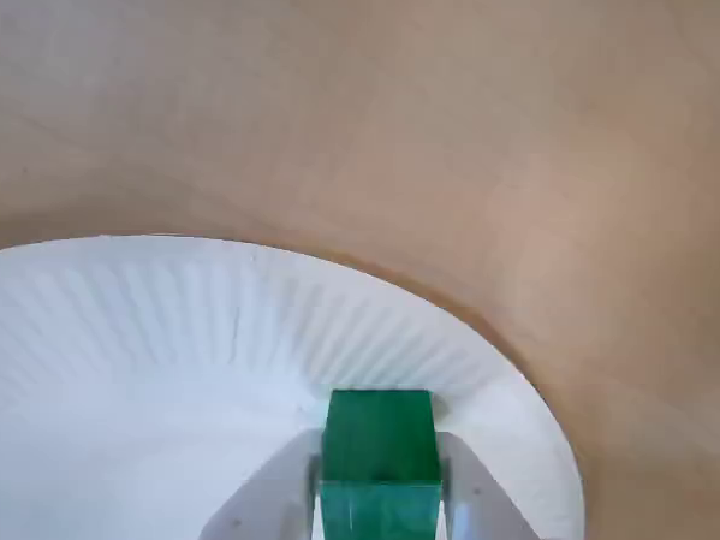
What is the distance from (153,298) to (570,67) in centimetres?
10.0

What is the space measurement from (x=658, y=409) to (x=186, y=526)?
145 mm

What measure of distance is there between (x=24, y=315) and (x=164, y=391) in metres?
0.034

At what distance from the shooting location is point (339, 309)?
0.099m

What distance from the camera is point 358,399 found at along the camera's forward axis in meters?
0.108

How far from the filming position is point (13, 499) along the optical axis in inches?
3.81

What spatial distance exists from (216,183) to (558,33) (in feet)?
0.242

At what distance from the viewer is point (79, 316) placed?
0.086 meters

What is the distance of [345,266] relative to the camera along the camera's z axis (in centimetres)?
9.7

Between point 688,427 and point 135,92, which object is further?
point 688,427

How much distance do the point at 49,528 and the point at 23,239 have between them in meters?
0.081

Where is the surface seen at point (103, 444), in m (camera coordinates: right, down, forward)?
(-0.064, 0.044, 0.098)

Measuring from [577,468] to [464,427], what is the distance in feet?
0.149

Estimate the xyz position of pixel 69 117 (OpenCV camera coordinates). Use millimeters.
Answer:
(-54, -29, 76)

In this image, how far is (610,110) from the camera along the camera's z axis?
0.097 meters

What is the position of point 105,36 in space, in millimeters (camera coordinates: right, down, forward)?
(-45, -42, 73)

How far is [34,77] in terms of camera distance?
0.238 ft

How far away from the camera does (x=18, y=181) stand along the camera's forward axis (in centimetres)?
7.7

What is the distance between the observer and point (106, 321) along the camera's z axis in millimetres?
87

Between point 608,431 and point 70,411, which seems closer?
point 70,411

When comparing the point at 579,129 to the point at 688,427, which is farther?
the point at 688,427
